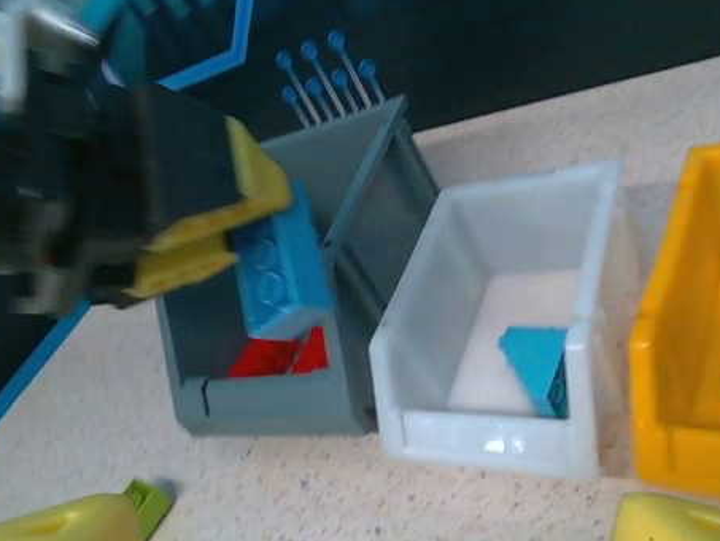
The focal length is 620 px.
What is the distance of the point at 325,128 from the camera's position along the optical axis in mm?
519

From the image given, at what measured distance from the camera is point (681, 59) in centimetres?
54.4

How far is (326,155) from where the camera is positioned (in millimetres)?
536

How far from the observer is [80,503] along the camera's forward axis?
0.084 metres

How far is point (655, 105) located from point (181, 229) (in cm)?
45.1

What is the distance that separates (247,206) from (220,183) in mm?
14

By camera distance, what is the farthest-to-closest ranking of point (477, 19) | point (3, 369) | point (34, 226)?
1. point (3, 369)
2. point (477, 19)
3. point (34, 226)

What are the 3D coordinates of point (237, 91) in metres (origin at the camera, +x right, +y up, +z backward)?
(-0.148, 0.216, -0.763)

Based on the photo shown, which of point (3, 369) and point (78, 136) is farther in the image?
point (3, 369)

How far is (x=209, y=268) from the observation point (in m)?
0.273

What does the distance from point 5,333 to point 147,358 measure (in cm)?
27.1

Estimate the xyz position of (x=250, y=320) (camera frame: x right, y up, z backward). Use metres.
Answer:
(-0.046, -0.021, -0.263)

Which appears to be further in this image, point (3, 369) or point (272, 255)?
point (3, 369)

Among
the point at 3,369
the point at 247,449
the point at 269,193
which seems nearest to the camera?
the point at 269,193

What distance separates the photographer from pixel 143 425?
54.0 cm

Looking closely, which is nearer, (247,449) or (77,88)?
(77,88)

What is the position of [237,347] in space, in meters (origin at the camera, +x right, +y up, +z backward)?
(-0.096, -0.061, -0.489)

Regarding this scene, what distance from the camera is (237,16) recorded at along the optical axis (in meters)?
0.688

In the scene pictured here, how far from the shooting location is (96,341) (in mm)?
708

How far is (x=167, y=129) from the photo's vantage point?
221 millimetres

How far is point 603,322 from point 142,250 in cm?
21.0

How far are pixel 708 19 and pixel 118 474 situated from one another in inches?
24.21

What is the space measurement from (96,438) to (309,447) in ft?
0.816
